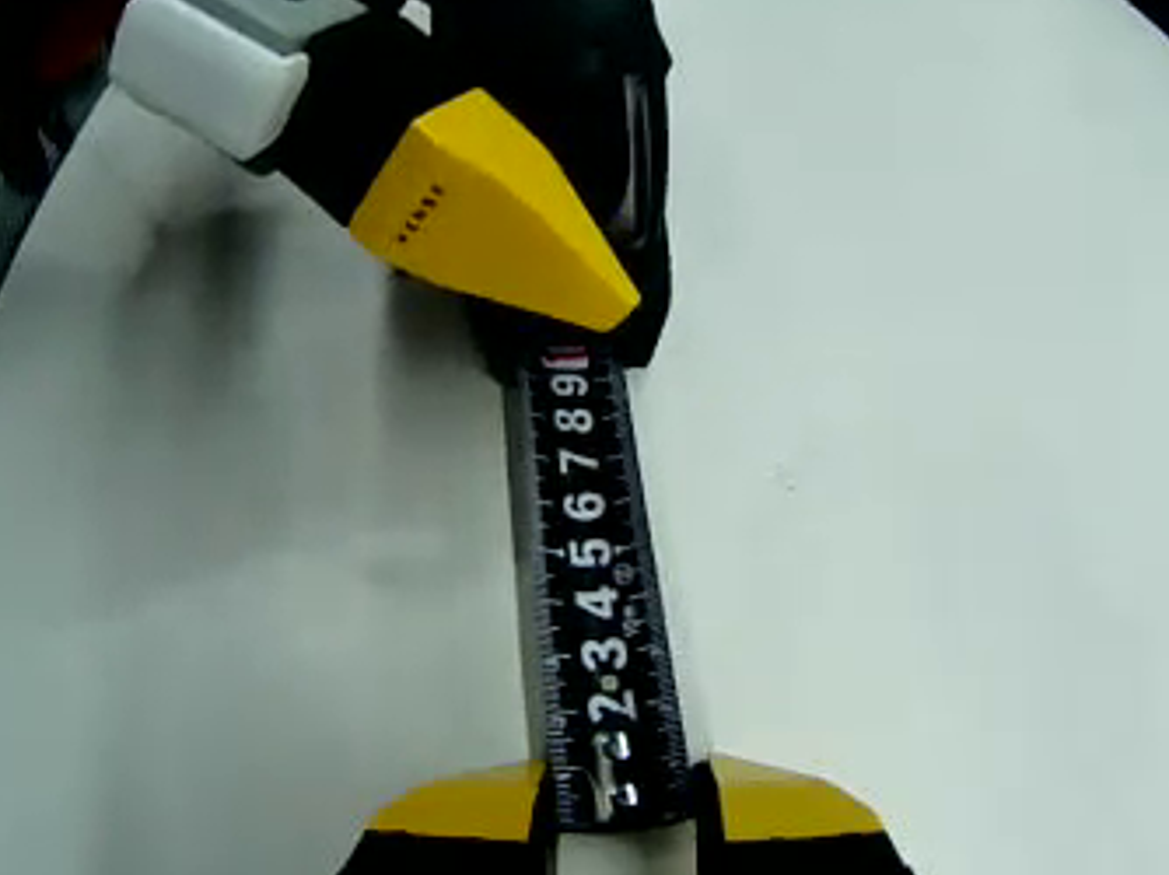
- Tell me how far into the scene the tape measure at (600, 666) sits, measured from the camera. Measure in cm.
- 12.0 centimeters.
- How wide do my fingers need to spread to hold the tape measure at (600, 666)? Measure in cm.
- The tape measure at (600, 666): about 2.3 centimeters.
